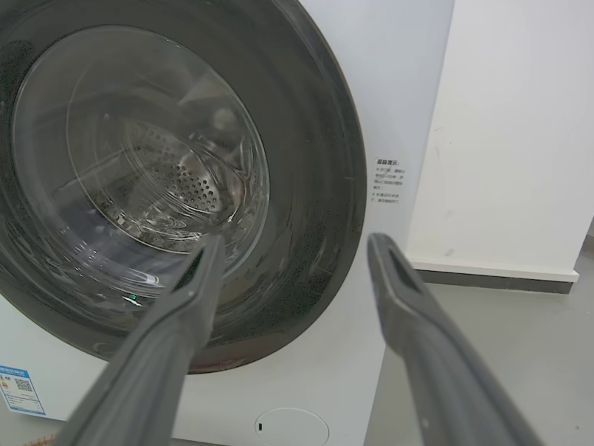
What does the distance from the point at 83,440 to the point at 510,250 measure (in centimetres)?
115.9

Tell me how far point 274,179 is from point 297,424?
1.340 ft

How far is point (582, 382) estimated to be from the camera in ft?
2.511

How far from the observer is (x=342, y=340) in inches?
19.26

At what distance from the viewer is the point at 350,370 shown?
20.10 inches

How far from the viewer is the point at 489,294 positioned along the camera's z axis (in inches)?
41.63

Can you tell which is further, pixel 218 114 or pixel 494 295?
pixel 494 295

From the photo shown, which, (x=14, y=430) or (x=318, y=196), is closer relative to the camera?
(x=318, y=196)

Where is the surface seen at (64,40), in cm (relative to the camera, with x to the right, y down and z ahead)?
(-23.4, -18.4, 35.6)

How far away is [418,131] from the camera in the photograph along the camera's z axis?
0.366 meters

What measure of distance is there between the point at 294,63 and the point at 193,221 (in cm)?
25.6

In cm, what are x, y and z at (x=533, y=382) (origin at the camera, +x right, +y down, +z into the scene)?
(49.8, 33.5, 76.3)

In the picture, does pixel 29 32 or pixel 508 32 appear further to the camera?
pixel 508 32

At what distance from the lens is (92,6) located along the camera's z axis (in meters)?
0.329

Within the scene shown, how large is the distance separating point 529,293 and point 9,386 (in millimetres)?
1268

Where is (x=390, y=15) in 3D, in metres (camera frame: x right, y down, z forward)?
(0.085, -0.189, 0.331)

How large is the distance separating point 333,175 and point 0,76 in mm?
365

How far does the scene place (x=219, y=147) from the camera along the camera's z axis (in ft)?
1.406

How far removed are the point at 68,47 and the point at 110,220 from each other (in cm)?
21.6

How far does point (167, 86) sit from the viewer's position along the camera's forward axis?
1.290 ft

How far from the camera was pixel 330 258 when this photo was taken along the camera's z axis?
383 mm

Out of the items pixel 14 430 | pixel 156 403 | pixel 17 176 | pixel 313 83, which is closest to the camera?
pixel 156 403

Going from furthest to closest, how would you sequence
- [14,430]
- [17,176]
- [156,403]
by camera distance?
[14,430] → [17,176] → [156,403]
